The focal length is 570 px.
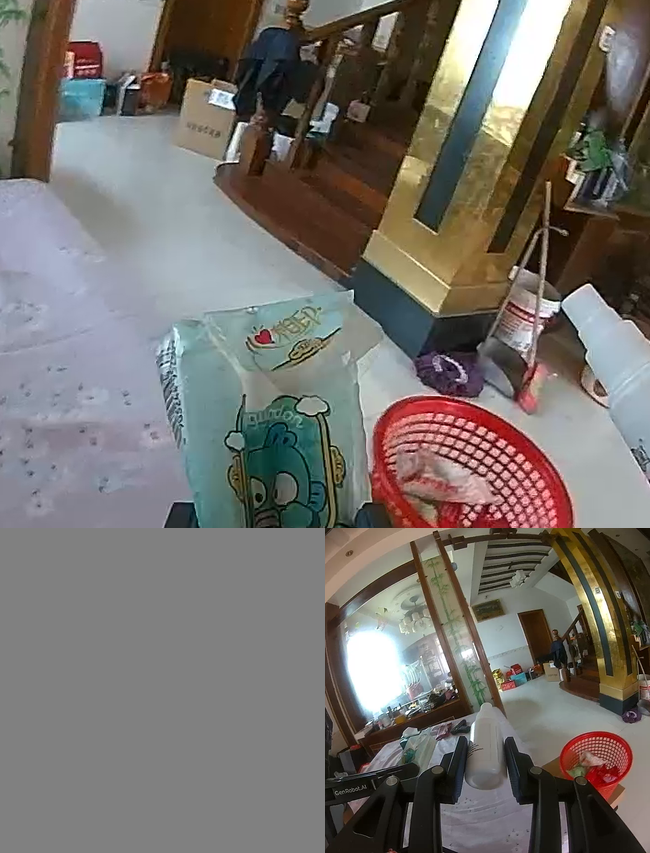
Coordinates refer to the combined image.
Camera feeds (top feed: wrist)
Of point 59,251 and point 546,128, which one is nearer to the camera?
point 59,251

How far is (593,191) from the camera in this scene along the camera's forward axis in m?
2.29

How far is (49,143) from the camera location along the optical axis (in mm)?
1000

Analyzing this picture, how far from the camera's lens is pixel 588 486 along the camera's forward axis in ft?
5.90

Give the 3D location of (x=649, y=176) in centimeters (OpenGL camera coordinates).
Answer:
(220.0, 68.7, -338.2)

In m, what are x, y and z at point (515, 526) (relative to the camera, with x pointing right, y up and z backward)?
(0.197, -0.255, -0.500)

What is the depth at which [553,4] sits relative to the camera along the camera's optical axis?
1656 millimetres

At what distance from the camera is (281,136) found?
3393 mm

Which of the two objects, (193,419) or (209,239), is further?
(209,239)

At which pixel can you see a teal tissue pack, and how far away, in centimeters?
(275, 461), 10.2 centimeters

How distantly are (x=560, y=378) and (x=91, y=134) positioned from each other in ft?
10.63

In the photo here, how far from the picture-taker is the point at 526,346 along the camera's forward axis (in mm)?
2312

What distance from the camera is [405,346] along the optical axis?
221.8 centimetres

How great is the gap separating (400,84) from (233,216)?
4.863 ft

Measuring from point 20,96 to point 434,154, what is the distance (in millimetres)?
1479

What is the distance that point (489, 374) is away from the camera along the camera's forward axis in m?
2.21

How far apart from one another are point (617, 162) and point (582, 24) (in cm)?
83.1

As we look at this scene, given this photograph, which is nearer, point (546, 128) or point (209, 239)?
point (546, 128)
